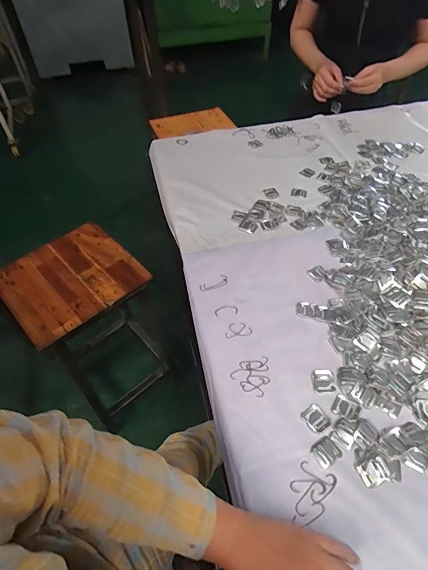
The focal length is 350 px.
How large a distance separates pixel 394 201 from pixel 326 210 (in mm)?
150

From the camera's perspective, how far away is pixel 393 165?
33.28 inches

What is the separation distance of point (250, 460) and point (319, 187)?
0.60 meters

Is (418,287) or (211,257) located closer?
(418,287)

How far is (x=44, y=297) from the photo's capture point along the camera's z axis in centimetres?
81.7

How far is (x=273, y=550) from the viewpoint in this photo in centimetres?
33.7

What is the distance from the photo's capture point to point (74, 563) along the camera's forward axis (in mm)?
363

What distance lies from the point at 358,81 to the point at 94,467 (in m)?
1.05

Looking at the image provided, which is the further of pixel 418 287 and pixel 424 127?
pixel 424 127

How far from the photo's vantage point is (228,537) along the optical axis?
34.3 centimetres

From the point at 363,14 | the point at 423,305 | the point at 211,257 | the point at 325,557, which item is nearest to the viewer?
the point at 325,557

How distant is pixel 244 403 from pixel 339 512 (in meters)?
0.17

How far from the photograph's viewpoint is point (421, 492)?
419mm

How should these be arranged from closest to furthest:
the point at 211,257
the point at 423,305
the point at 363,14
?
the point at 423,305 → the point at 211,257 → the point at 363,14

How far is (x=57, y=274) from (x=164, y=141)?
0.45 meters

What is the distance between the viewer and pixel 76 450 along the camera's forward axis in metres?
0.33

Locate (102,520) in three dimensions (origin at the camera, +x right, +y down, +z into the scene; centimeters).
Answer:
(-10.6, 22.5, 33.0)

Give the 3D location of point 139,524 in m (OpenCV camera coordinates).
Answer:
(-0.071, 0.232, 0.333)

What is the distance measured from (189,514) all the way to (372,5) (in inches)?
47.24

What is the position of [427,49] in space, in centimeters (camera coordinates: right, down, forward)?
(59.4, -65.7, 96.2)

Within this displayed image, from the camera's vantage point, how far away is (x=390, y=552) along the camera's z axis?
15.08 inches

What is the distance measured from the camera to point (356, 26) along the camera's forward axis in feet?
3.10

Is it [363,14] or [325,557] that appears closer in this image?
[325,557]
